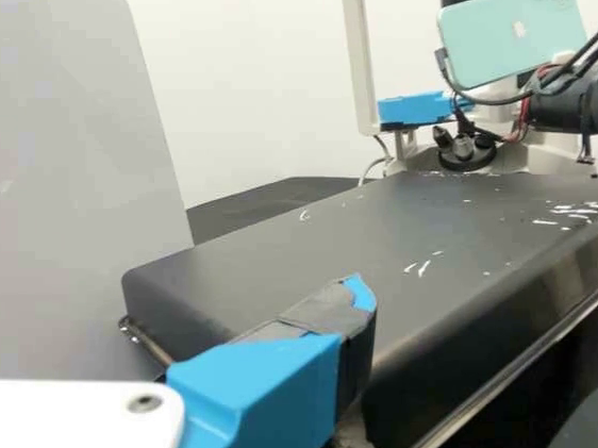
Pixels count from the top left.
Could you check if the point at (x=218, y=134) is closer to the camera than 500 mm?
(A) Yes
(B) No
B
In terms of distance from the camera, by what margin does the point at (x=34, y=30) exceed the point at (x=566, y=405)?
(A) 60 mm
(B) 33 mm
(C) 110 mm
A
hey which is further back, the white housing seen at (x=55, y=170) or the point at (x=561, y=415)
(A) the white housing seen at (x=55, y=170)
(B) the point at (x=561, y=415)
A
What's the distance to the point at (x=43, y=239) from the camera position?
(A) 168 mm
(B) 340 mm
B
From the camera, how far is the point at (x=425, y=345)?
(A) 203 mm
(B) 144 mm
A
